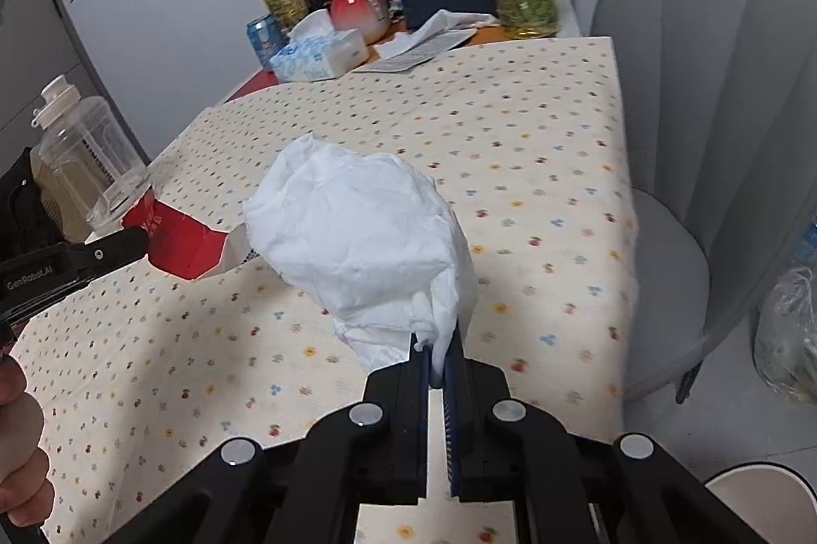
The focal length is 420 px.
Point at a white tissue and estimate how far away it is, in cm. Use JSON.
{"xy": [363, 233], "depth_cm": 11.4}
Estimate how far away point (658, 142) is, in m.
0.599
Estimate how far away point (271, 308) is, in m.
0.277
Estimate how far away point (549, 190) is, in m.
0.291
